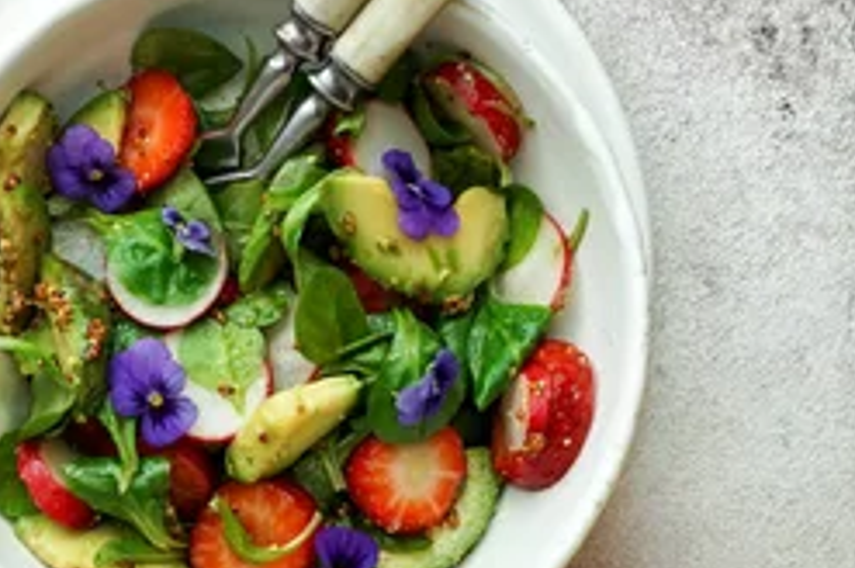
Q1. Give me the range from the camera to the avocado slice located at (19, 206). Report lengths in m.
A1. 0.998 m

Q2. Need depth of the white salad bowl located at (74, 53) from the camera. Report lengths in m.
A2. 0.997 m

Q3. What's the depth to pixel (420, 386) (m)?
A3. 0.987 m

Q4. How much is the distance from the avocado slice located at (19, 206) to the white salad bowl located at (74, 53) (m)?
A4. 0.050 m

